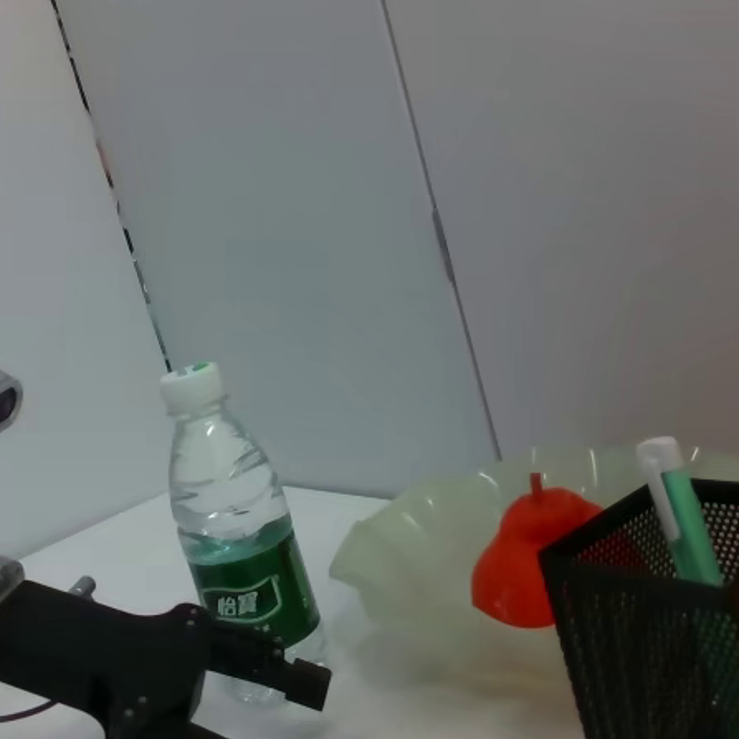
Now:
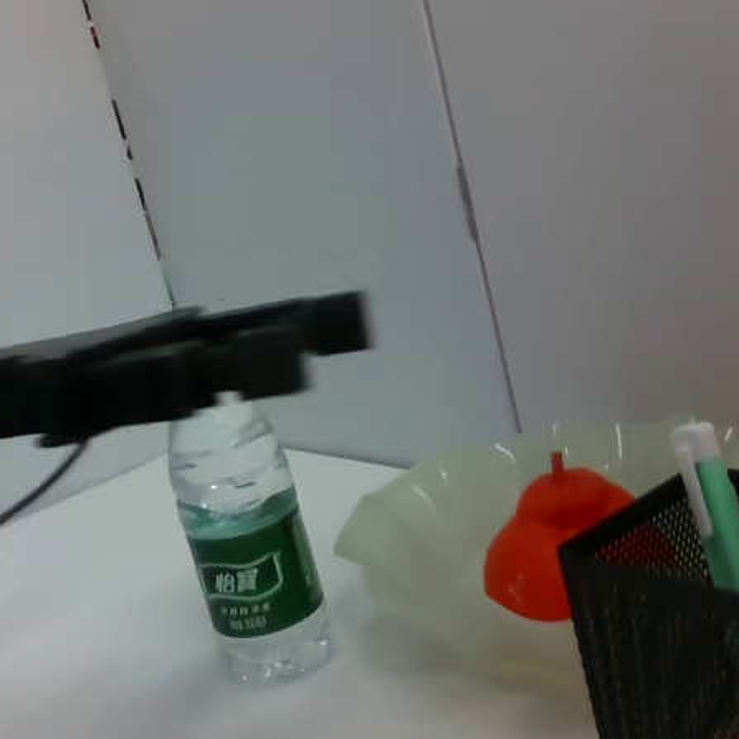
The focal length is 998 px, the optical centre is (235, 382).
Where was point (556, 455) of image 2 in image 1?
[535, 476]
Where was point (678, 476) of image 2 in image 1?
[645, 487]
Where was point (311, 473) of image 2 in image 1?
[301, 506]
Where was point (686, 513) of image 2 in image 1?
[654, 520]
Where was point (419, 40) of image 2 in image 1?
[392, 94]
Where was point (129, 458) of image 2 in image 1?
[122, 498]
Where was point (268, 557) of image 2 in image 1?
[267, 581]
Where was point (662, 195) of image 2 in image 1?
[622, 233]
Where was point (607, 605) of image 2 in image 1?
[585, 603]
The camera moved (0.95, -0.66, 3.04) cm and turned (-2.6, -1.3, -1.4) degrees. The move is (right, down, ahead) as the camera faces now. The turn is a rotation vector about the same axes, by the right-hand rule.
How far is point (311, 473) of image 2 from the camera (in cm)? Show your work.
Match in image 1: (301, 506)
Lens distortion: small
Without the rotation = (301, 506) rotated by (2.6, 1.3, 1.4) degrees = (321, 462)
Parallax in y = 462 - 473 = -11 px
Pixels from centre = 462 - 382 = 80 px
Depth = (focal length · move down - pixels from centre · move ahead) / parallax = (998 · (-0.66) - 80 · 3.04) / (-11) = (-658.68 - 243.2) / (-11) = -901.88 / (-11) = 82.0 cm
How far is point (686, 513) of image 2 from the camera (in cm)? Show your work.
Match in image 1: (654, 520)
Lens distortion: small
Without the rotation = (654, 520) rotated by (2.6, 1.3, 1.4) degrees = (676, 486)
Parallax in y = 486 - 513 = -27 px
Pixels from centre = 486 - 382 = 104 px
Depth = (focal length · move down - pixels from centre · move ahead) / parallax = (998 · (-0.66) - 104 · 3.04) / (-27) = (-658.68 - 316.16) / (-27) = -974.84 / (-27) = 36.1 cm
